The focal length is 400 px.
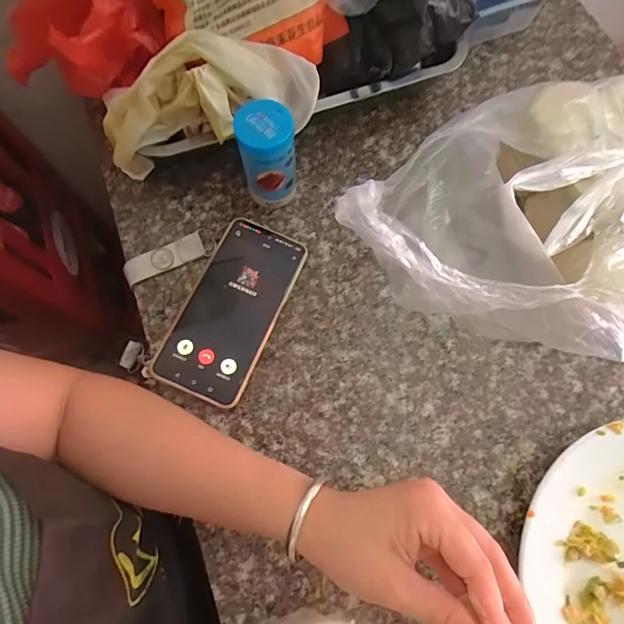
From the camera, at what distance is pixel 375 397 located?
1.132 ft

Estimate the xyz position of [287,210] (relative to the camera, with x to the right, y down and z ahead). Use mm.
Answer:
(-24, -103, 406)

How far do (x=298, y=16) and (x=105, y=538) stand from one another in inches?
16.74

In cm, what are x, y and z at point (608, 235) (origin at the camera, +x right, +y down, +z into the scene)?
(16.8, -4.4, 22.8)

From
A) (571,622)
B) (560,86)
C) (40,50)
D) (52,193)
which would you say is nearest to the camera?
(571,622)

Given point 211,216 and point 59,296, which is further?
point 59,296

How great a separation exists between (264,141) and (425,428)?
272 millimetres

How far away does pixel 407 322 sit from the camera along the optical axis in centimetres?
36.6

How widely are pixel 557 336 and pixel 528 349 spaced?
12.1 centimetres

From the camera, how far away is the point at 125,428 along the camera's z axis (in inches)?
11.12

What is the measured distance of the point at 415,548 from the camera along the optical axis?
0.22 metres

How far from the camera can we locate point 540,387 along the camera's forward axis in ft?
1.14

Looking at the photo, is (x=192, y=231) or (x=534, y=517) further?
(x=192, y=231)

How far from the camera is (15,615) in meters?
0.20

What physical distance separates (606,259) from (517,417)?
16.7cm

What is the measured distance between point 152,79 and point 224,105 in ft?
0.20

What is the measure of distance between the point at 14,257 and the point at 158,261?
0.21m

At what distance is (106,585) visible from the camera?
252 mm

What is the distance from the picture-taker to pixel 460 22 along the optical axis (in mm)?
384

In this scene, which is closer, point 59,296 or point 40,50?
point 40,50

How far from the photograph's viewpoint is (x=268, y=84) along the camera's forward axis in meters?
0.36

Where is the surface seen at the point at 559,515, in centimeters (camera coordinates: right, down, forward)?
(18.2, 15.0, 29.6)

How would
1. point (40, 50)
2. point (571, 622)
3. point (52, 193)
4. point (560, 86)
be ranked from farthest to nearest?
point (52, 193), point (40, 50), point (560, 86), point (571, 622)
